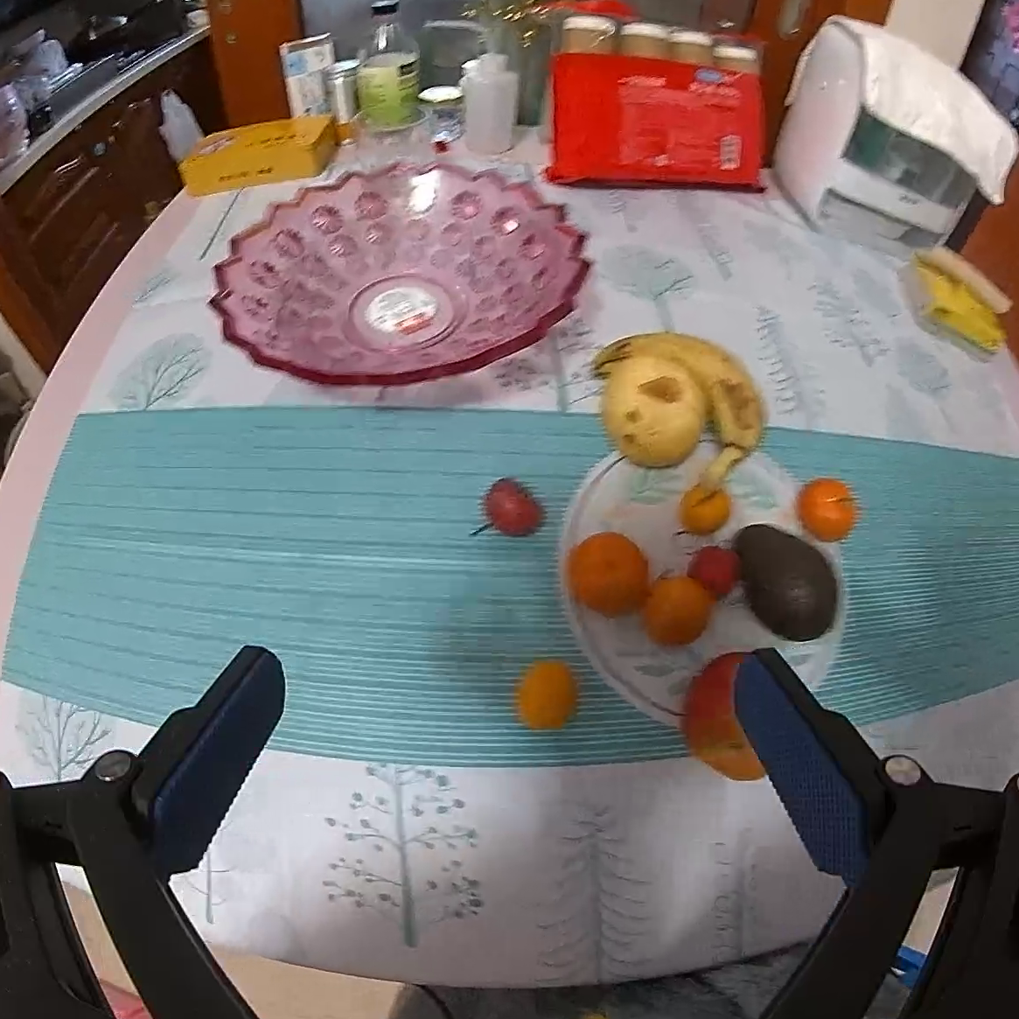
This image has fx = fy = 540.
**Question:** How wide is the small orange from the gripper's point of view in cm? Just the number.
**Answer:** 3.2

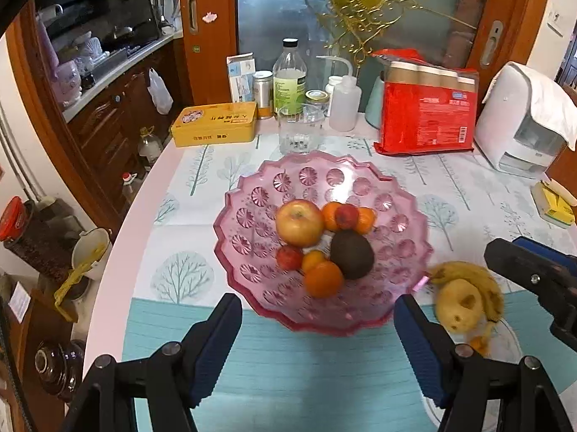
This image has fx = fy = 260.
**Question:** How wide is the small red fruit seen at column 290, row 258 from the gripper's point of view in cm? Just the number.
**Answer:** 3.5

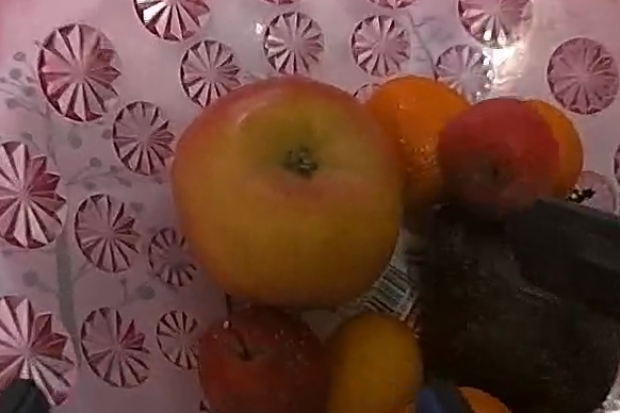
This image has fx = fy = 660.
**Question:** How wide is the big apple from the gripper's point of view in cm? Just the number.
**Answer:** 6.2

